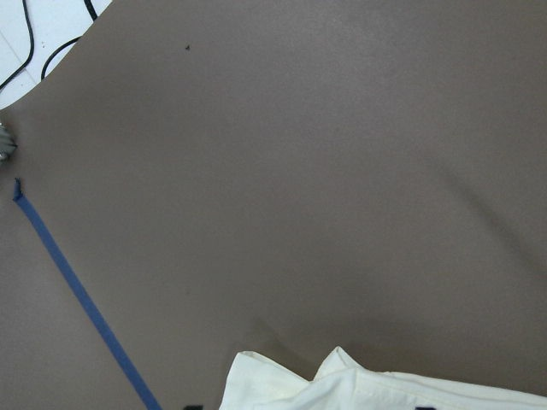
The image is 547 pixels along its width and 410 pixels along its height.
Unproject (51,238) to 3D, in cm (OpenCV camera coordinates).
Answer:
(-18.0, 2.8, 31.9)

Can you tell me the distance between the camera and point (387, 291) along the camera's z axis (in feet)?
0.796

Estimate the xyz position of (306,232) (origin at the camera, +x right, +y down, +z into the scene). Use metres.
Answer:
(0.021, 0.019, 0.259)

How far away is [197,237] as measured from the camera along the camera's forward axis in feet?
0.925

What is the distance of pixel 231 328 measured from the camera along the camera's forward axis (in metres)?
0.272

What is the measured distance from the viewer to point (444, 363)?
23.2 centimetres

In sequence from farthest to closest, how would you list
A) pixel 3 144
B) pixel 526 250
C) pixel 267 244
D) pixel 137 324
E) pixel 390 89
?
pixel 3 144 → pixel 137 324 → pixel 267 244 → pixel 390 89 → pixel 526 250

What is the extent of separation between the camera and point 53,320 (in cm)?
31.6

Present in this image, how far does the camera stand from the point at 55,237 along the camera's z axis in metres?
0.318

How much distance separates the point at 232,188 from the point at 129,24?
0.509 feet

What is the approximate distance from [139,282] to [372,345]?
171mm

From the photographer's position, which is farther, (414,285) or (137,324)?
(137,324)

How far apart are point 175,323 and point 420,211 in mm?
185

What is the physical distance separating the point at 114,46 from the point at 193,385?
0.858 ft

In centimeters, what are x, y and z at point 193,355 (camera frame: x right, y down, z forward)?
(-5.7, 10.7, 27.9)

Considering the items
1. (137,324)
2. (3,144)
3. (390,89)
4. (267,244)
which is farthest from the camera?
(3,144)

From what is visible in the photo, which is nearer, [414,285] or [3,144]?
[414,285]

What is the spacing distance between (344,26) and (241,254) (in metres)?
0.165

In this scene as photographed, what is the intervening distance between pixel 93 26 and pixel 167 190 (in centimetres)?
14.9

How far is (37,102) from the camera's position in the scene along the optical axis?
327 mm

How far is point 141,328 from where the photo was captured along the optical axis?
0.959ft

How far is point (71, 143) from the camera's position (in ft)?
1.039

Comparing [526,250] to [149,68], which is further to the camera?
[149,68]
